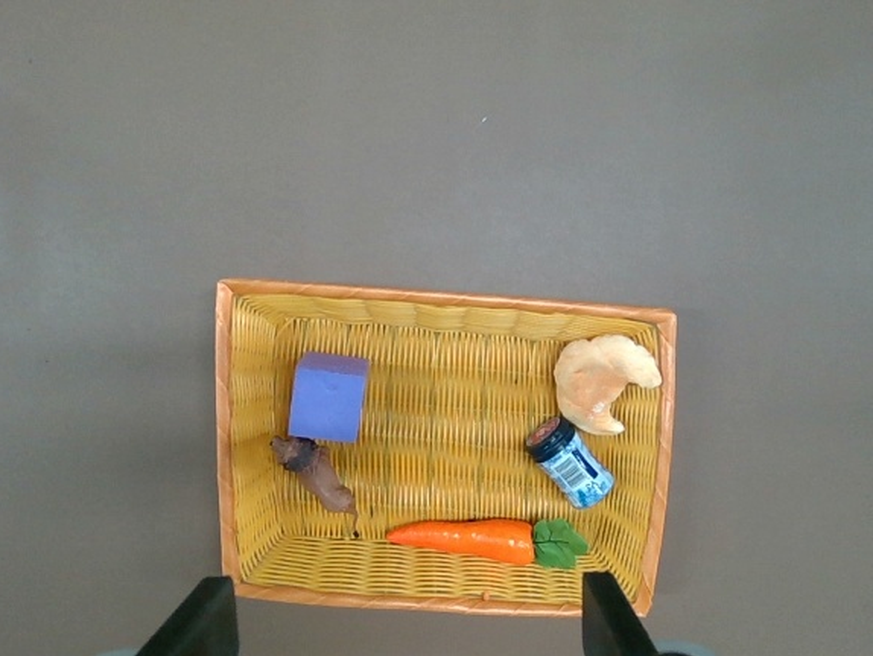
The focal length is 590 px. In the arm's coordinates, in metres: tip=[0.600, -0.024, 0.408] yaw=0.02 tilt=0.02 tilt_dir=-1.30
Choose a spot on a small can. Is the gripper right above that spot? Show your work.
Small can: at (554, 445)
Spot straight below the gripper: (433, 374)
Error right in the image: about 0.110 m
Error up in the image: about -0.060 m
Image right, in the arm's axes = (cos(yaw), sin(yaw)) = (cos(0.02), sin(0.02)) = (1.000, 0.020)
Image up, in the arm's axes = (-sin(yaw), cos(yaw)) = (-0.020, 1.000)
Move = error right * image right + error up * image up = 0.110 * (1.000, 0.020) + (-0.060) * (-0.020, 1.000) = (0.111, -0.058) m
Target = tip + move = (0.600, -0.024) + (0.111, -0.058) = (0.711, -0.082) m
Length of the move = sqrt(0.111^2 + (-0.058)^2) = 0.125 m
Lined up (within 0.02 m)? 0.125 >= 0.02, so no
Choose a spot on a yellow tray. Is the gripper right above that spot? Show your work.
Yellow tray: at (458, 388)
Spot straight below the gripper: (433, 374)
Error right in the image: about 0.025 m
Error up in the image: about -0.014 m
Image right, in the arm's axes = (cos(yaw), sin(yaw)) = (cos(0.02), sin(0.02)) = (1.000, 0.020)
Image up, in the arm's axes = (-sin(yaw), cos(yaw)) = (-0.020, 1.000)
Move = error right * image right + error up * image up = 0.025 * (1.000, 0.020) + (-0.014) * (-0.020, 1.000) = (0.025, -0.013) m
Target = tip + move = (0.600, -0.024) + (0.025, -0.013) = (0.625, -0.037) m
Length of the move = sqrt(0.025^2 + (-0.013)^2) = 0.028 m
Lined up (within 0.02 m)? 0.028 >= 0.02, so no
